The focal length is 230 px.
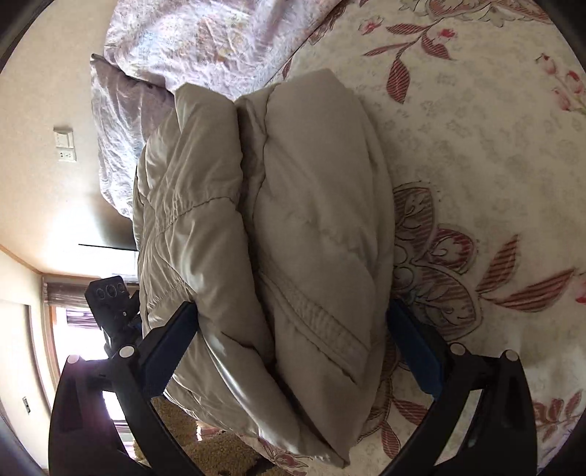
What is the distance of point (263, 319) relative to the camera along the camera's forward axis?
95mm

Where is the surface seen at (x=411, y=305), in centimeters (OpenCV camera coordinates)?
(6.0, 3.4, 10.0)

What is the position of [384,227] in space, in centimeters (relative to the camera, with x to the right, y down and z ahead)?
(4.3, -0.5, 9.9)

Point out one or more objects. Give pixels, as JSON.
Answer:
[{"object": "shaggy rug", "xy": [220, 450]}]

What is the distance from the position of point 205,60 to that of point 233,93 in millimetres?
71

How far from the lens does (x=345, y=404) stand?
0.249ft

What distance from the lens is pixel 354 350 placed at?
3.08 inches

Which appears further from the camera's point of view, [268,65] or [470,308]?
[268,65]

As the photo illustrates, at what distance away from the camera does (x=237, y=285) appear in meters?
0.091

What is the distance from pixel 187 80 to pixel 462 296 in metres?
0.404

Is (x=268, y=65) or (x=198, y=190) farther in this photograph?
(x=268, y=65)

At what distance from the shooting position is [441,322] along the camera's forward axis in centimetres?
8.6

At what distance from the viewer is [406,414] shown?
0.284 ft

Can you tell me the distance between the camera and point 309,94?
0.316 feet

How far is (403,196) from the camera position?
109mm

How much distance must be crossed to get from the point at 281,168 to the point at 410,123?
8.0 cm

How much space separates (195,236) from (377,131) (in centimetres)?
11.9

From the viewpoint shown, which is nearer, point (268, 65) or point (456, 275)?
point (456, 275)
